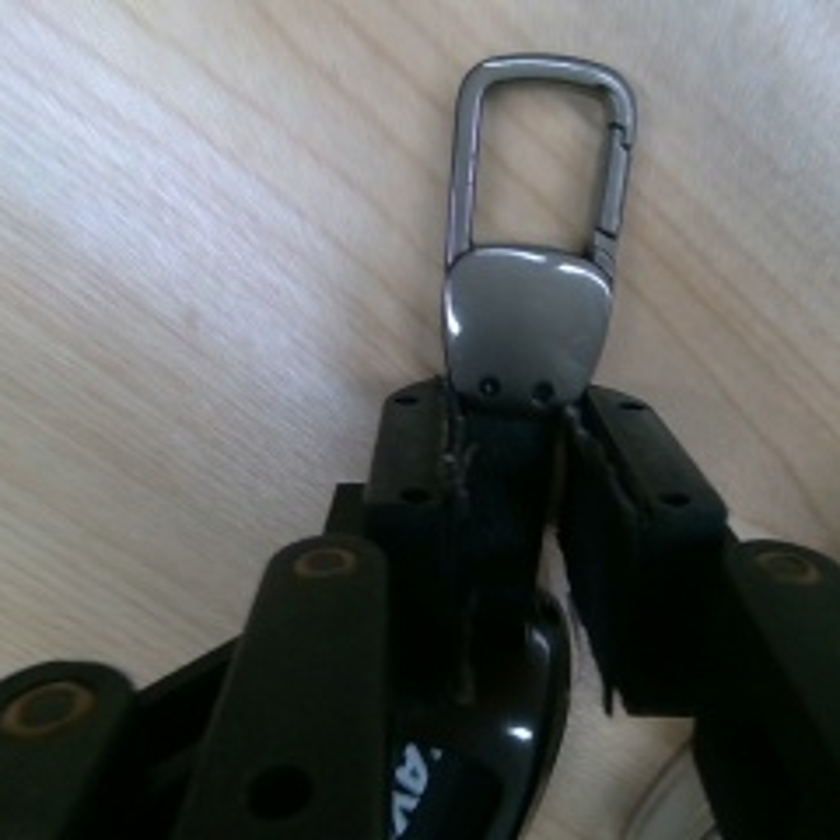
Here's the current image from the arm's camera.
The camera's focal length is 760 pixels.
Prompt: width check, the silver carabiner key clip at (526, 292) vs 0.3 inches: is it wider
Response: Yes.

